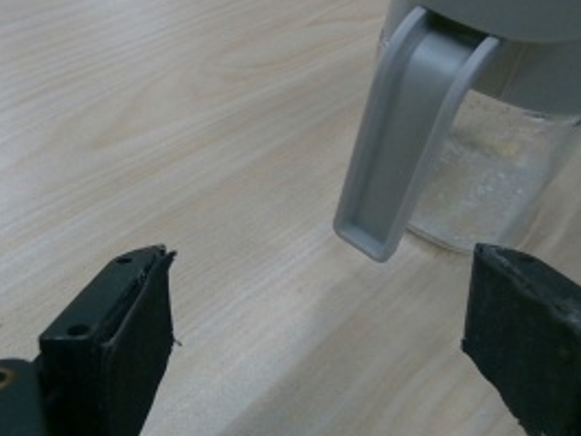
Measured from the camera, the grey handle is 5 inches away.
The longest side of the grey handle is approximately 3 inches.
